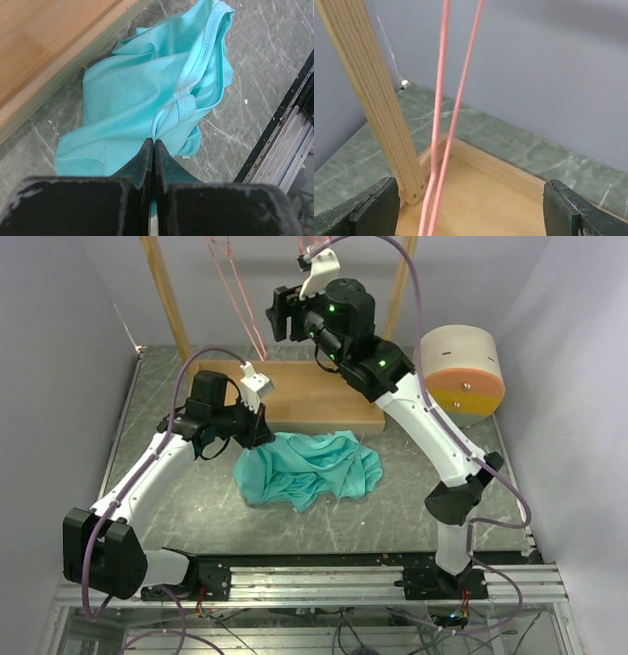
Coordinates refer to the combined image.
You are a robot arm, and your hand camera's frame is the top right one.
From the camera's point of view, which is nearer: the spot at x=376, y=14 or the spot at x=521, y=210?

spot at x=521, y=210

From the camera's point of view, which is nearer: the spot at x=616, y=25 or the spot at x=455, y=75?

spot at x=616, y=25

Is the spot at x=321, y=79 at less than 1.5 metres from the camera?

yes

